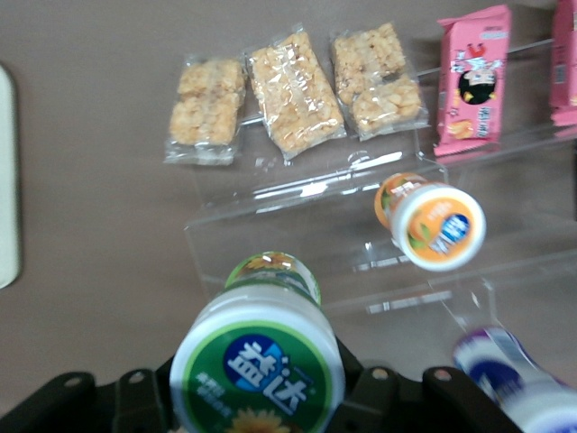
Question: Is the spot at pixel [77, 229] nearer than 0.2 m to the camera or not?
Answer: No

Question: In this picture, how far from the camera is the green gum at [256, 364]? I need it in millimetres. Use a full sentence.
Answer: From the viewpoint of this photo, the green gum at [256, 364] is 104 mm away.

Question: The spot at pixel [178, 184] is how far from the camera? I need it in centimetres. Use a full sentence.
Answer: The spot at pixel [178, 184] has a depth from the camera of 39.0 cm.

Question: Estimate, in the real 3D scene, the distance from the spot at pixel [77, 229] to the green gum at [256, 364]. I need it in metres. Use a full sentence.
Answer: From the spot at pixel [77, 229] to the green gum at [256, 364] it is 0.386 m.

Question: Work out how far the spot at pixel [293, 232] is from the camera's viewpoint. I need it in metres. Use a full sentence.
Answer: The distance between the lens and the spot at pixel [293, 232] is 0.398 m.

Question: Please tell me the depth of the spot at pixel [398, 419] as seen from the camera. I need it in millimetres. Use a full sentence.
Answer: From the viewpoint of this photo, the spot at pixel [398, 419] is 94 mm away.

